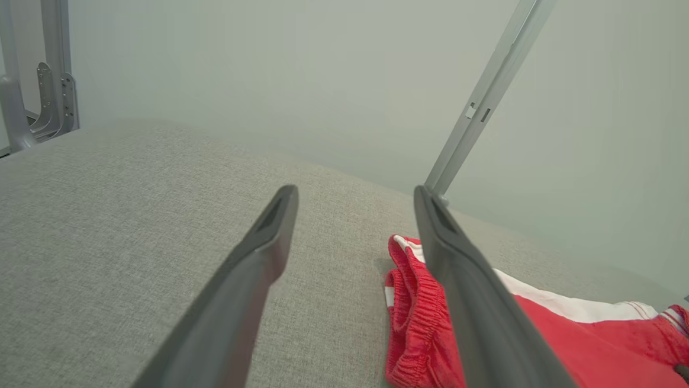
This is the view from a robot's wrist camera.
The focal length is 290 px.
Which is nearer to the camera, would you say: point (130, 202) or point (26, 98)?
Point (130, 202)
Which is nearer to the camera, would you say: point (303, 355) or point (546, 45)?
Point (303, 355)
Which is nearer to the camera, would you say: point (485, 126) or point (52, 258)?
Point (52, 258)
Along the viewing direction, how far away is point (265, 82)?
Approx. 0.627 meters
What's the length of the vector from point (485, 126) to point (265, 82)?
Approx. 0.521 meters
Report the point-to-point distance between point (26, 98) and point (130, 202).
Approx. 0.655 meters
